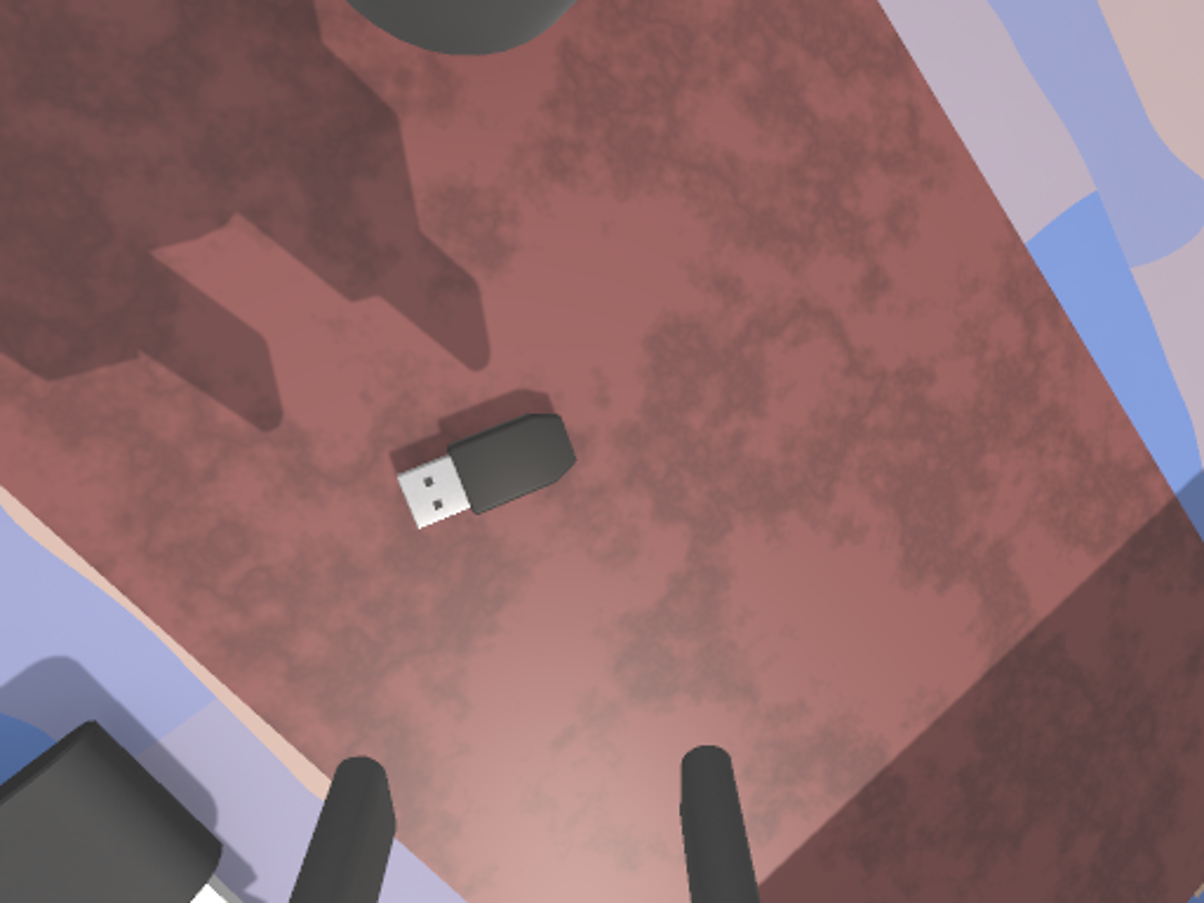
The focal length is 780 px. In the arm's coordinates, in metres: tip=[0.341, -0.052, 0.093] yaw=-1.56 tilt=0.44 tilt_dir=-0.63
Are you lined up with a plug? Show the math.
Plug: pixel (490, 469)
Spot straight below the gripper: (471, 625)
Gap right in the picture ≈ 0.005 m
Gap up in the picture ≈ 0.036 m
Picture right, in the arm's axes = (cos(yaw), sin(yaw)) = (cos(-1.56), sin(-1.56)) = (0.011, -1.000)
Picture up, in the arm's axes = (-sin(yaw), cos(yaw)) = (1.000, 0.011)
Move = gap right * picture right + gap up * picture up = 0.005 * (0.011, -1.000) + 0.036 * (1.000, 0.011) = (0.036, -0.005) m
New position = tip + move = (0.341, -0.052) + (0.036, -0.005) = (0.377, -0.057) m
Length of the move = sqrt(0.036^2 + (-0.005)^2) = 0.036 m
Lined up (within 0.02 m)? 0.036 >= 0.02, so no
